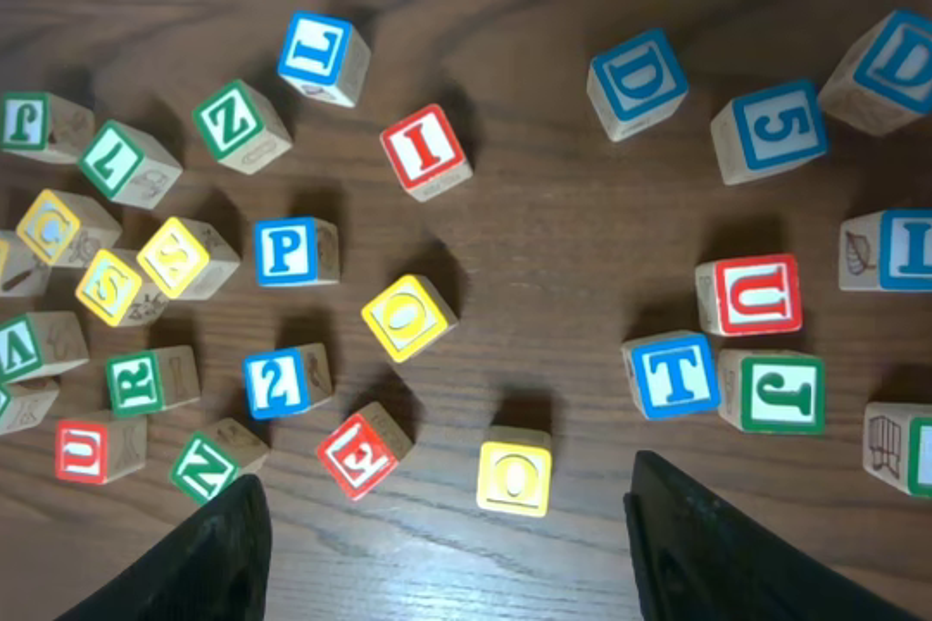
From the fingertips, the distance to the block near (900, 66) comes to 24 cm.
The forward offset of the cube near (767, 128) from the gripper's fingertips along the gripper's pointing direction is 16 cm.
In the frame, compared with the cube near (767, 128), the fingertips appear lower.
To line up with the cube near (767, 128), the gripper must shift right.
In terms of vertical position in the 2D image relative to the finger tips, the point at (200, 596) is further down.
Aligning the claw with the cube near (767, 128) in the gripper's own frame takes 13 cm right and 4 cm up.
